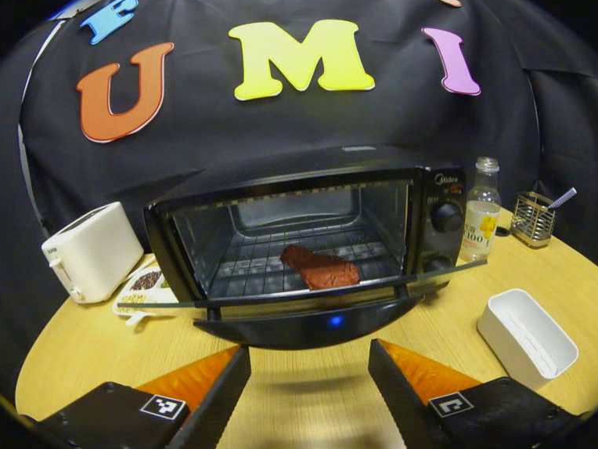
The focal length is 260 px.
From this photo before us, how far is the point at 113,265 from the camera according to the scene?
37.7cm

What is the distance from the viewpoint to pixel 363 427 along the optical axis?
0.138 metres

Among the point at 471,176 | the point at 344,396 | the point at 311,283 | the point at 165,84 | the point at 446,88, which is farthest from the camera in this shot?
the point at 471,176

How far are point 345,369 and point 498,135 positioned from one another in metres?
0.853

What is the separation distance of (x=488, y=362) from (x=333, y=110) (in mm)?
601

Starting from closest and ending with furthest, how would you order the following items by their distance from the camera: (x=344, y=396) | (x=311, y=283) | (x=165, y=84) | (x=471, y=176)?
(x=344, y=396), (x=311, y=283), (x=165, y=84), (x=471, y=176)

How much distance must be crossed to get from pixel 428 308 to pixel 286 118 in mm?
508

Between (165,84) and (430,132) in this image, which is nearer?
(165,84)

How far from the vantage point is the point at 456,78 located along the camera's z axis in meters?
0.490

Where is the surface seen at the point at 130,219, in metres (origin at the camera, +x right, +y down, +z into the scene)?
(-0.418, -0.021, 0.517)

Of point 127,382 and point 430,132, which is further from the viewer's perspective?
point 430,132

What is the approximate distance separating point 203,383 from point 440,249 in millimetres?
250

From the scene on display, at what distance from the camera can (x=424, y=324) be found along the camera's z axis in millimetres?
242

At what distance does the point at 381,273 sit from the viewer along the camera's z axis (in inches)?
10.89

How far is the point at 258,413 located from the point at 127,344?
0.740ft

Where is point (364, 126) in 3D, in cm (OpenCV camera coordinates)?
(15.3, -27.0, 54.5)

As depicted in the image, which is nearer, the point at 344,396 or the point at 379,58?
the point at 344,396

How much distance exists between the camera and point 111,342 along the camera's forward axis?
0.251 meters

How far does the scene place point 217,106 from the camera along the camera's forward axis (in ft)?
1.619

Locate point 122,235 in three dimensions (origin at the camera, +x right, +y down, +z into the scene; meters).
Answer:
(-0.377, 0.018, 0.436)

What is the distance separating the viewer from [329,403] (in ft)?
0.555

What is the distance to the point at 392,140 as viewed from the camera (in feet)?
1.837

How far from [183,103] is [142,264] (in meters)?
0.416
